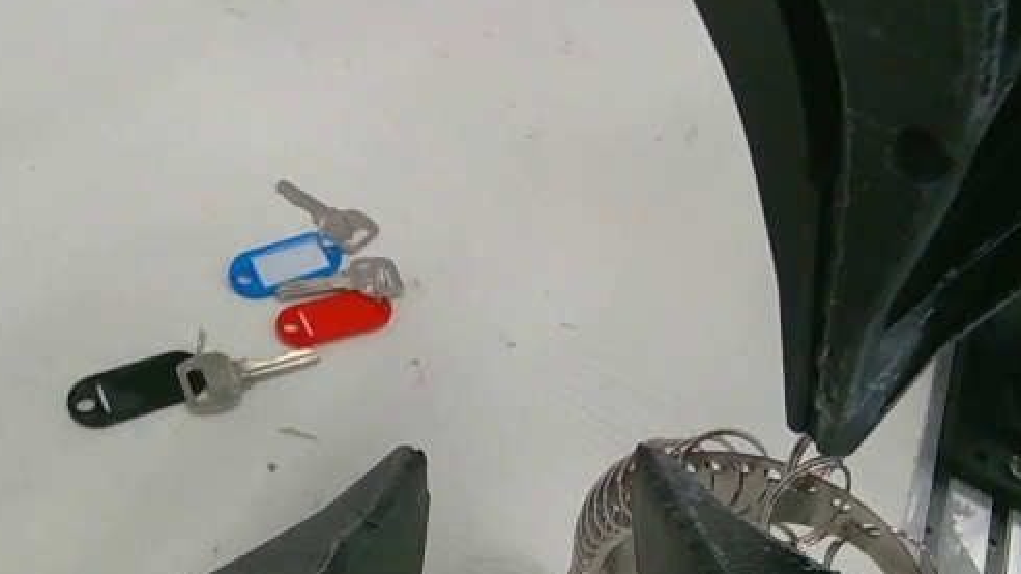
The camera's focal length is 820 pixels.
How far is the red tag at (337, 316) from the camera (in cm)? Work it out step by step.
Physical span ≈ 4.7 cm
Edge pixels: (278, 331), (389, 304)
Apparent span = √((389 - 278)² + (331 - 304)²) = 114 px
Distance = focal length · physical span / apparent span = 820 · 4.7 / 114 = 33.8 cm
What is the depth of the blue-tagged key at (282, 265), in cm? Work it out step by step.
Physical span ≈ 4.9 cm
Edge pixels: (231, 283), (339, 247)
Apparent span = √((339 - 231)² + (283 - 247)²) = 114 px
Distance = focal length · physical span / apparent span = 820 · 4.9 / 114 = 35.2 cm
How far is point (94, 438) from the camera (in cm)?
28.6
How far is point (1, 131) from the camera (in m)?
0.35
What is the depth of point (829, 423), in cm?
15.4
